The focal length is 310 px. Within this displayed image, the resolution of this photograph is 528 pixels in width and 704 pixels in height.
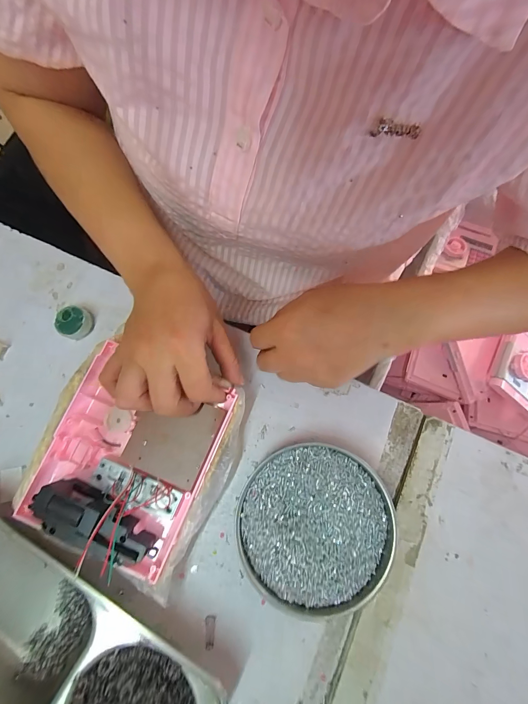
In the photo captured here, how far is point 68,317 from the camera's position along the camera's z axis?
315mm

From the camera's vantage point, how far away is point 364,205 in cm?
21.0

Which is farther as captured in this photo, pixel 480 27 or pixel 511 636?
pixel 511 636

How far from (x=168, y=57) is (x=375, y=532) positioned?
1.204 feet

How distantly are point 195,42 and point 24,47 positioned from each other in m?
0.139

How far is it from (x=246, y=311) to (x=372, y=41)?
267mm

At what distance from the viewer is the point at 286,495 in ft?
0.934

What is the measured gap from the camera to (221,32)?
162 mm

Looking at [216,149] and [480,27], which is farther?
[216,149]

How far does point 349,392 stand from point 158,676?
28.0 centimetres

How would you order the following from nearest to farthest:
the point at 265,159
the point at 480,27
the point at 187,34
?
1. the point at 480,27
2. the point at 187,34
3. the point at 265,159

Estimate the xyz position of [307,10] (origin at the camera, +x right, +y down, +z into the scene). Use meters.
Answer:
(0.021, -0.163, 0.147)

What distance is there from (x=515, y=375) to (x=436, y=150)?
0.540m

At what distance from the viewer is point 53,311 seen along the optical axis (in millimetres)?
335

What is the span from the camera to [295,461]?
288mm

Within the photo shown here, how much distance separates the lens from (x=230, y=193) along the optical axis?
0.226 metres

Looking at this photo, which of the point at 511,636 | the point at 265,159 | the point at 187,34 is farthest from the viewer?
the point at 511,636

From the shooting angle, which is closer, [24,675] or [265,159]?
[265,159]

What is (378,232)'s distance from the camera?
22.7 centimetres

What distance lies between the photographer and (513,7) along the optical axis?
12.3 cm

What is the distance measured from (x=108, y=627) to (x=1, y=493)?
0.159m

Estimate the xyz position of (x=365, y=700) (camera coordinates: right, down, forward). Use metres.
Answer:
(0.083, 0.285, 0.253)

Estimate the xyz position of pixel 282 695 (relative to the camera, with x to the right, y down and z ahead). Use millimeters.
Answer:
(16, 289, 260)
